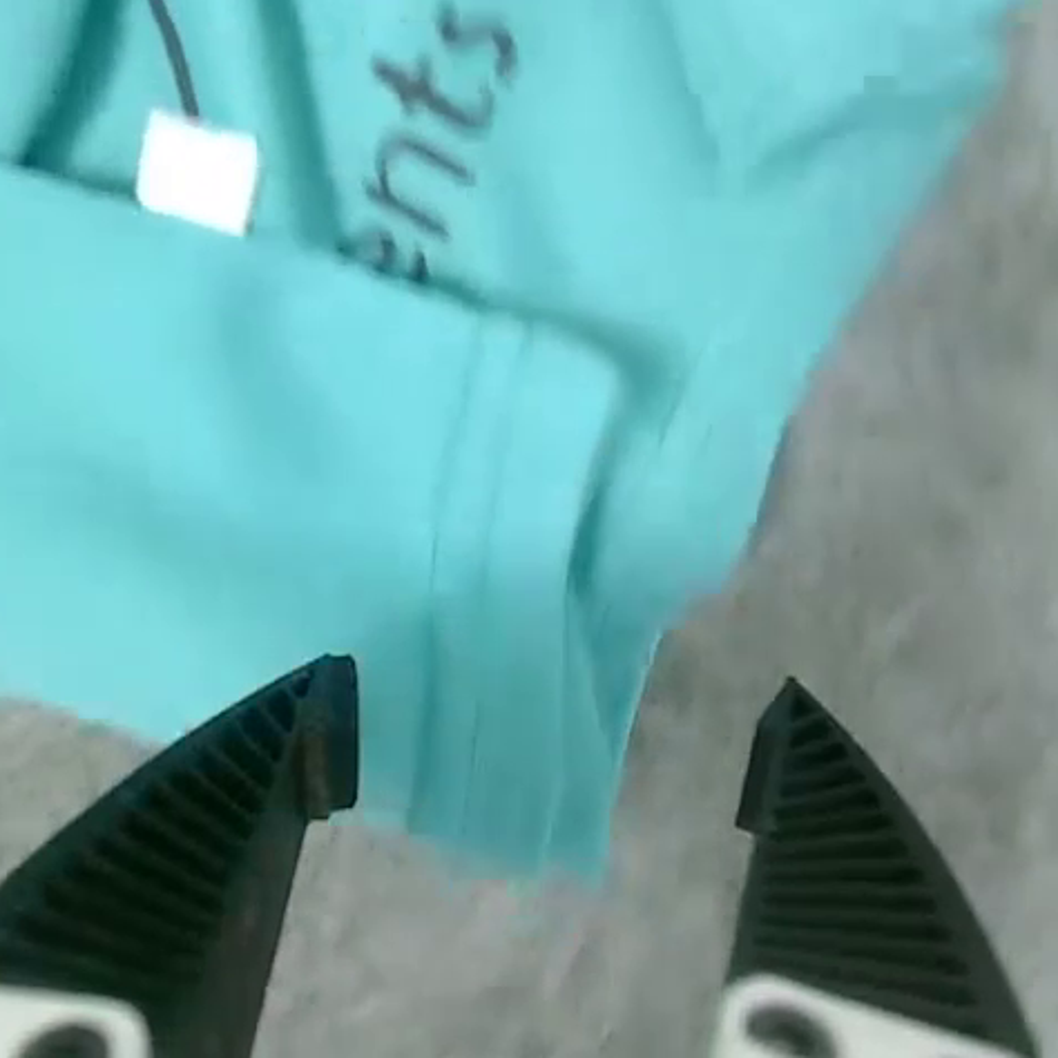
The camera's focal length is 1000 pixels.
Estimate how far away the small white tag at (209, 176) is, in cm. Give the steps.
True size ~ 1.6 cm
Endpoints: (142, 158), (254, 188)
Apparent size = sqrt((254 - 142)**2 + (188 - 158)**2) = 116 px
Depth = focal length * true size / apparent size = 1000 * 1.6 / 116 = 13.8 cm
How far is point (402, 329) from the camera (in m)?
0.136
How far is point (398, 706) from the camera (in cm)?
15.8
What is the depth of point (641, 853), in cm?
18.3
